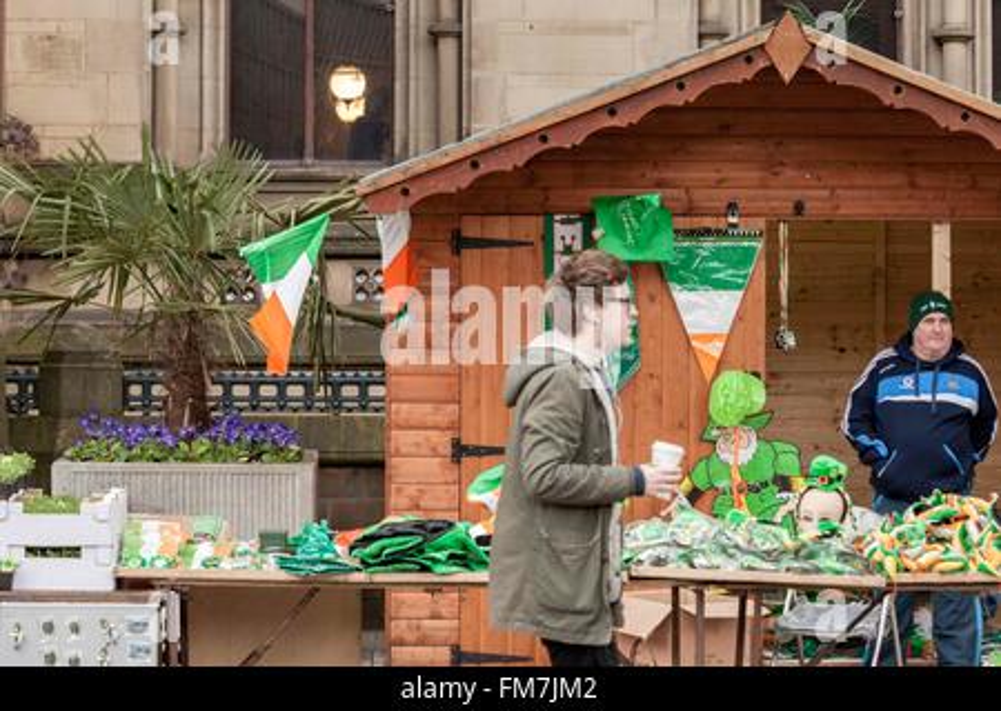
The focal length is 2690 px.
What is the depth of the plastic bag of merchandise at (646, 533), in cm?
1151.6
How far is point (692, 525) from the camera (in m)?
11.51
